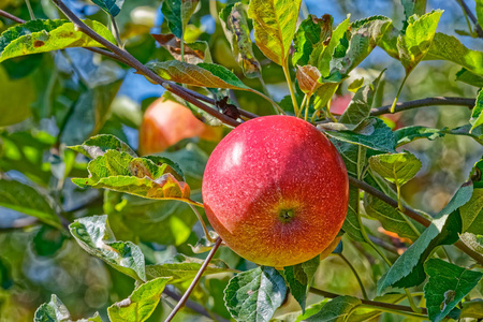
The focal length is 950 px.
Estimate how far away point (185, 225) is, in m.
0.746
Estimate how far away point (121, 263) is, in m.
0.525
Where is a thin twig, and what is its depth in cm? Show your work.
Pixel: (368, 302)
Edge pixels: (309, 290), (426, 312)
Span in pixels = sqrt((426 - 309)^2 + (312 - 290)^2) = 119 px
Actual span ≈ 7.0 cm
Depth = focal length * actual span / span in pixels = 950 * 7.0 / 119 = 55.9 cm
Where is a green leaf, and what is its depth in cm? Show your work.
Pixel: (134, 176)
Edge pixels: (73, 178), (189, 187)
Span in pixels = sqrt((189 - 73)^2 + (187 - 178)^2) = 116 px
Actual span ≈ 5.9 cm
Depth = focal length * actual span / span in pixels = 950 * 5.9 / 116 = 48.3 cm
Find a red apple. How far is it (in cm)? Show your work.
Pixel: (276, 191)
Edge pixels: (254, 119), (297, 263)
Span in pixels = sqrt((297 - 254)^2 + (263 - 119)^2) = 150 px
Actual span ≈ 7.5 cm
Depth = focal length * actual span / span in pixels = 950 * 7.5 / 150 = 47.5 cm
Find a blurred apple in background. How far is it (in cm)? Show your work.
Pixel: (171, 127)
Edge pixels: (140, 128), (221, 128)
Span in pixels = 221 - 140 = 81 px
Actual span ≈ 6.6 cm
Depth = focal length * actual span / span in pixels = 950 * 6.6 / 81 = 77.4 cm
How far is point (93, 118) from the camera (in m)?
0.785
